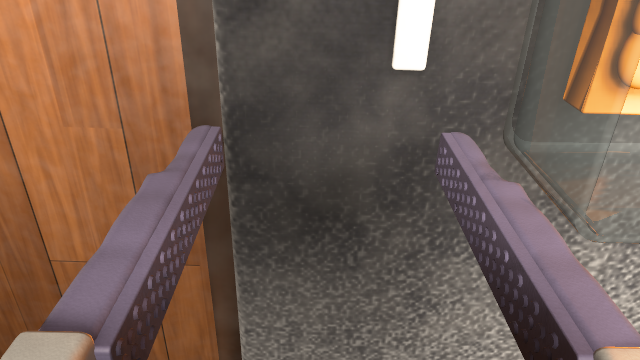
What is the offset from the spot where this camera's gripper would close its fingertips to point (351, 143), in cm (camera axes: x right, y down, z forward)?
(1.4, -1.0, 9.2)

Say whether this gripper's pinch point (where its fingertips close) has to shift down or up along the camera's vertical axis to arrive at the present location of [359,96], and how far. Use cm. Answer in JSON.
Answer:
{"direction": "up", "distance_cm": 3.5}

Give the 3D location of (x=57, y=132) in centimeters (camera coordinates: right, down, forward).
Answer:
(-62.2, -11.3, 105.4)

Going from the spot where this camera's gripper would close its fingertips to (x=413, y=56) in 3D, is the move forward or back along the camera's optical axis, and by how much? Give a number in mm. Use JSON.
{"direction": "forward", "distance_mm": 62}

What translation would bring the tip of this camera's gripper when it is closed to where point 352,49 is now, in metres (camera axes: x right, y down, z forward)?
(0.013, -0.057, 0.066)

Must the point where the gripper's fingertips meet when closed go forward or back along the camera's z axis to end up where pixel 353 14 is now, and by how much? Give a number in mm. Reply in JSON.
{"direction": "forward", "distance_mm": 57}

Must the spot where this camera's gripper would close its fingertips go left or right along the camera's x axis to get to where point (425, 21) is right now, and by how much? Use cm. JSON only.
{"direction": "right", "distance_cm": 4.9}

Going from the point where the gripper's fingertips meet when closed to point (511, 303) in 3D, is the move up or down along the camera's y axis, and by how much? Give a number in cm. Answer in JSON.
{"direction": "down", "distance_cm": 4.0}

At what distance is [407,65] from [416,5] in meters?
0.029

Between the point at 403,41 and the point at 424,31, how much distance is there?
0.011 metres

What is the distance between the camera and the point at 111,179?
3.652 feet

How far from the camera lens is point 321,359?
34.9cm

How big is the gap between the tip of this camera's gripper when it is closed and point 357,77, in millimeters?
87

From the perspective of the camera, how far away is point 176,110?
1023 millimetres

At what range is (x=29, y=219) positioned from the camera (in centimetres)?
117.6

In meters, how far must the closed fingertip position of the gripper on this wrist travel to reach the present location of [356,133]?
0.091

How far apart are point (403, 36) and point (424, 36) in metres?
0.011

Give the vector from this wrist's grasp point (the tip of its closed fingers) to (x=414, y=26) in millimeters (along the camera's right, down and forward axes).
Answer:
(43, -65, 55)

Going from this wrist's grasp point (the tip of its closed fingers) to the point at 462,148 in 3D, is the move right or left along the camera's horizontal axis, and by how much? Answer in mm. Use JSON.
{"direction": "right", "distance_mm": 44}

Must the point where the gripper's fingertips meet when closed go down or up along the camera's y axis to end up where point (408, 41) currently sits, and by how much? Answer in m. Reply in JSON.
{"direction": "up", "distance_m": 0.059}
